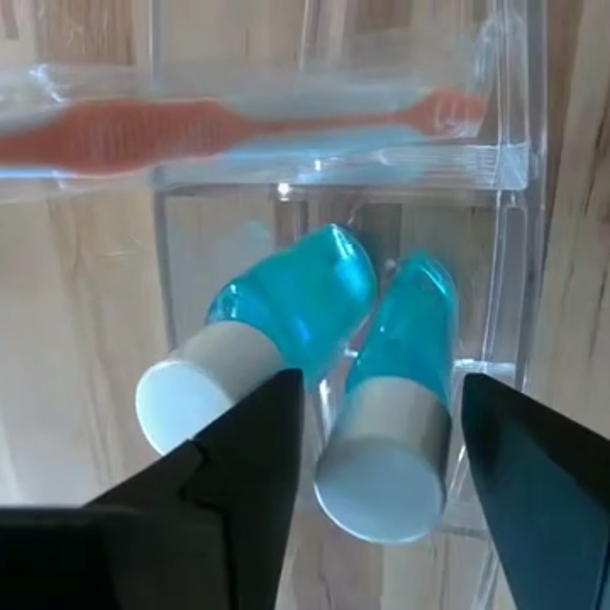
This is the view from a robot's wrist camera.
If I want the jaws centered on the teal white-capped tube vertically in the wrist view, how far up or down do I go? up 0.9 cm
Along the viewing direction, how far away is the teal white-capped tube? ~9.5 cm
